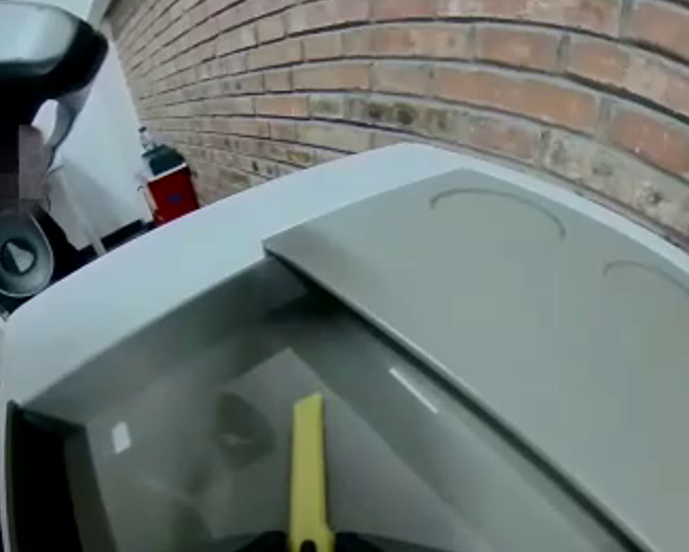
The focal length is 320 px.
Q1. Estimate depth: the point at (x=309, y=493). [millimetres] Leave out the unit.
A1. 97

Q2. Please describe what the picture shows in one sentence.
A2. The picture shows a slim yellow object above a grey recessed compartment with a flat grey panel beside it, with brickwork and a red object in the background.

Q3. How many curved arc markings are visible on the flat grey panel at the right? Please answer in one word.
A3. Two

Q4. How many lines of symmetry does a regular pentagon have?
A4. A regular pentagon has five lines of symmetry.

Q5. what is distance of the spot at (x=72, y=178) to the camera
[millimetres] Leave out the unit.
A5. 1698

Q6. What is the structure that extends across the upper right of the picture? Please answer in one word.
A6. Wall

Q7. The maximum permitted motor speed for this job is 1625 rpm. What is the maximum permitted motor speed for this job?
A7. 1625 rpm

